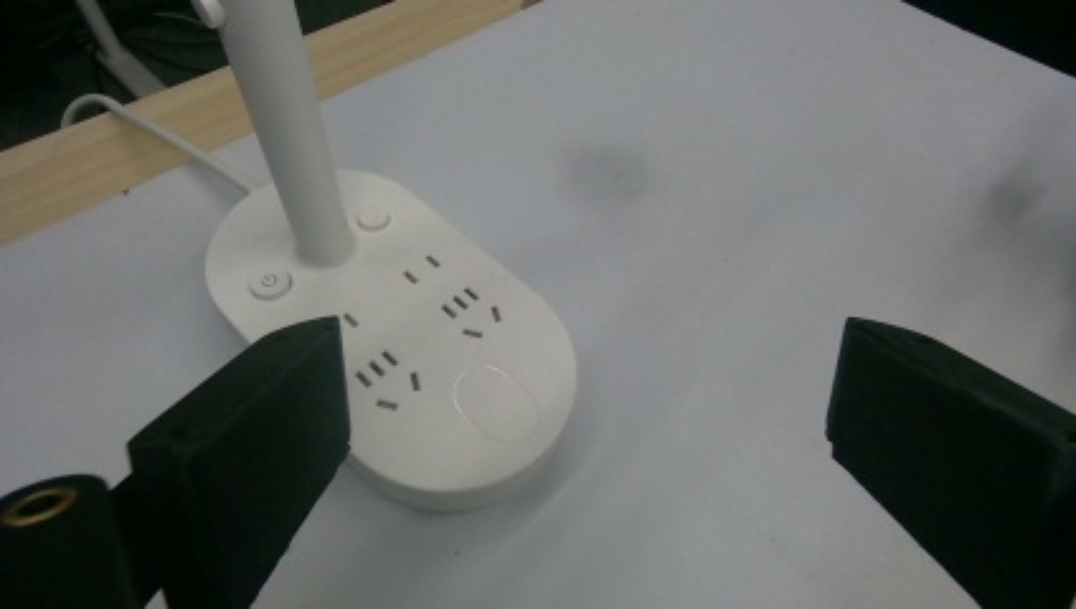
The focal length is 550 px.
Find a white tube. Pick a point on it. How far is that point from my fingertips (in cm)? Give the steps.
Where the fingertips would meet: at (585, 341), depth ≈ 11.4 cm
White tube: at (260, 31), depth ≈ 14.9 cm
Ahead = object depth − fingertip depth = 14.9 − 11.4 = 3.5 cm
Right of the fingertips ≈ -8.5 cm
Down from the fingertips ≈ -8.2 cm
Straight-line distance = √(ahead² + right² + down²) = √(3.5² + (-8.5)² + (-8.2)²) = 12.3 cm
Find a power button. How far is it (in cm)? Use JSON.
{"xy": [270, 282], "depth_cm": 22.5}
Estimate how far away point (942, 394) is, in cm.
7.2
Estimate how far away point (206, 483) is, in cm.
6.1
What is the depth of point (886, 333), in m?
0.084
